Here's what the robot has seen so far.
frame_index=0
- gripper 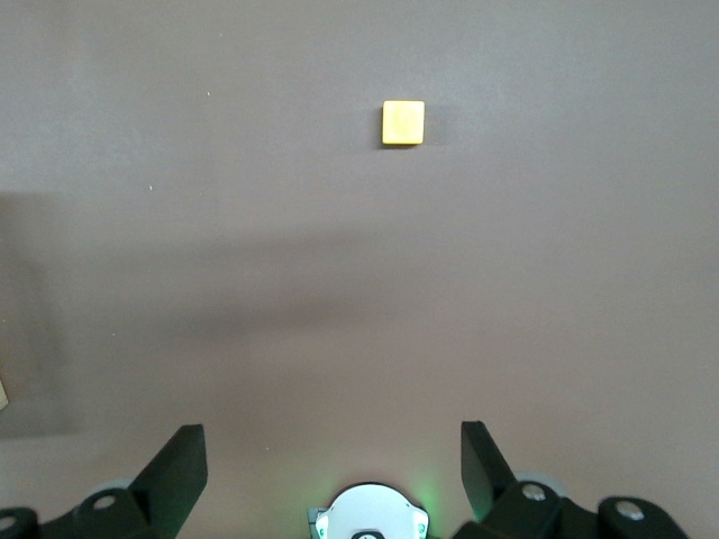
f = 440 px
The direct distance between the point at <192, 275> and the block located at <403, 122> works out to 36.9 centimetres.
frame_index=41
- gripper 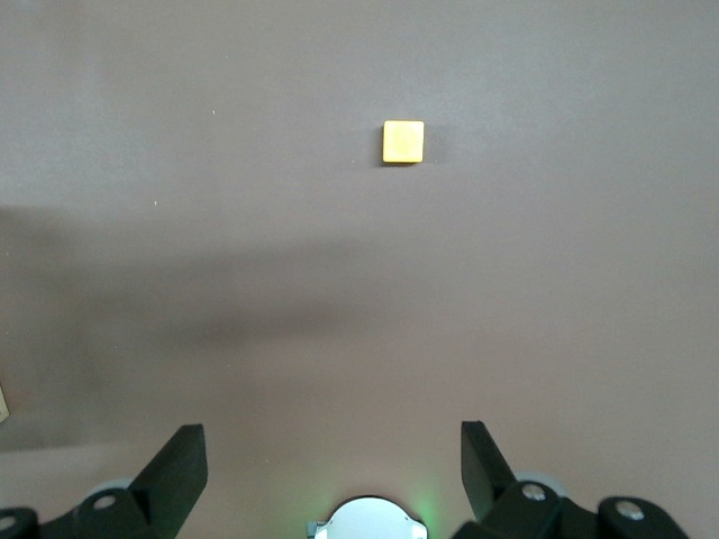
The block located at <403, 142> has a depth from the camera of 54.7 centimetres.
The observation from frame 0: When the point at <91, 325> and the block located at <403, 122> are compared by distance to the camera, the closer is the block located at <403, 122>.
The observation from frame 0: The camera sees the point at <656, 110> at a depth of 55.7 centimetres.
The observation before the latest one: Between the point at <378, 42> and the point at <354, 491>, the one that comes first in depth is the point at <378, 42>.
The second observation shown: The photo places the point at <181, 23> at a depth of 56.4 centimetres.
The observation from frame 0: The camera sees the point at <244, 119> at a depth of 57.9 centimetres.
